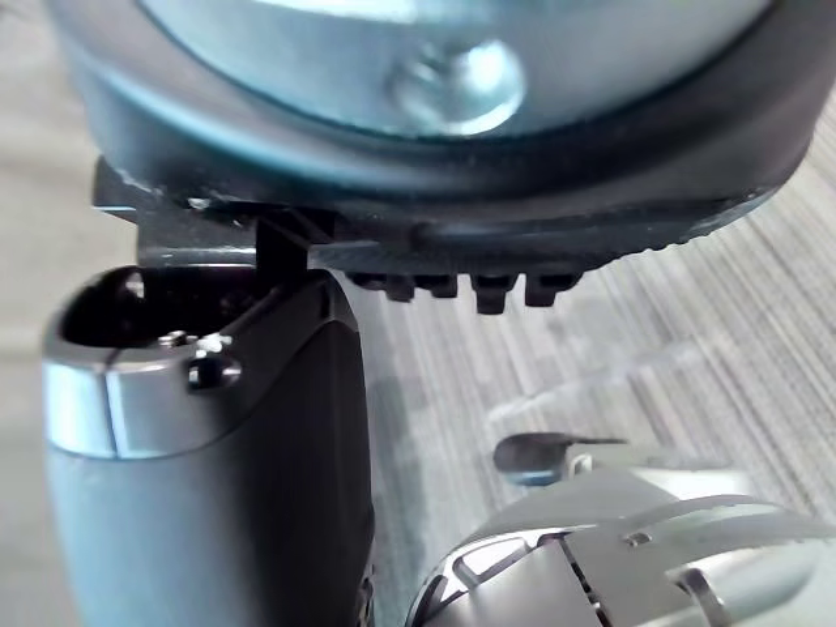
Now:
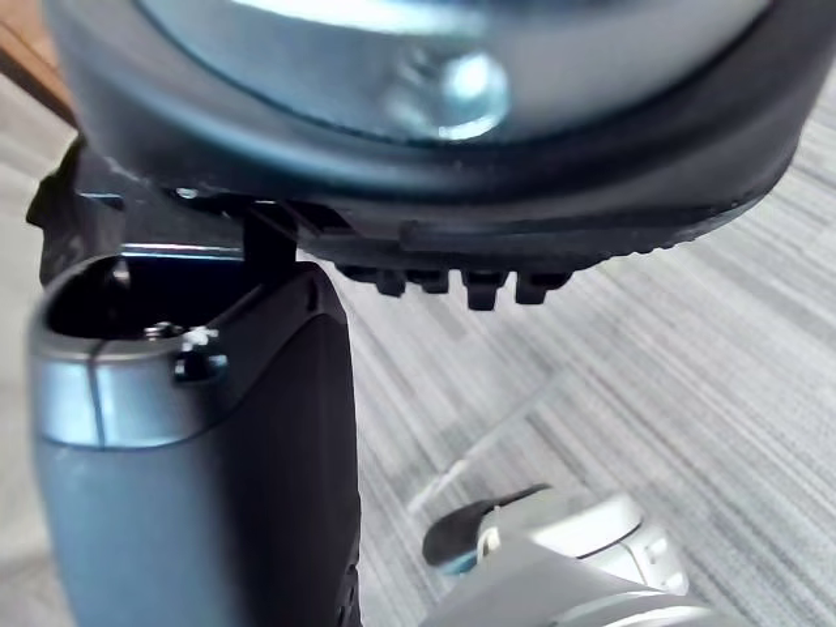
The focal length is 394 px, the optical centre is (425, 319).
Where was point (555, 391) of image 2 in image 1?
[671, 360]
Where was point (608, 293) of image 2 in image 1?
[773, 277]
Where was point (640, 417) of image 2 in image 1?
[755, 414]
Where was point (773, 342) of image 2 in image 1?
out of view
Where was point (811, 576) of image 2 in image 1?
out of view
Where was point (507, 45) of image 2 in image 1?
moved
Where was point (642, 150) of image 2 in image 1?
on the gripper
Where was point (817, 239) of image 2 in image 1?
out of view
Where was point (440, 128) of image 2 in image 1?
moved
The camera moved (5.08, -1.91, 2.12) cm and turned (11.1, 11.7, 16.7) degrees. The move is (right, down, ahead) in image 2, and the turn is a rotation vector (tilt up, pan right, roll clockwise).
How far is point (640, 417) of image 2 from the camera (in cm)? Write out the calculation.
In image 1: (755, 414)
Lens distortion: small
With the camera's turn undone = (755, 414) rotated by (-11.1, -11.7, -16.7) degrees = (669, 398)
Parallax in x = 669 − 640 = 29 px
Pixels from centre = 669 − 425 = 244 px
Depth = (focal length × move right − pixels from centre × move ahead) ÷ parallax = (394 × 5.08 − 244 × 2.12) ÷ 29 = (2001.52 − 517.28) ÷ 29 = 1484.24 ÷ 29 = 51.2 cm
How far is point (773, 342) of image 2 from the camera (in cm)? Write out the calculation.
In image 1: out of view, so can't triangulate
Depth ≈ 49.9 cm
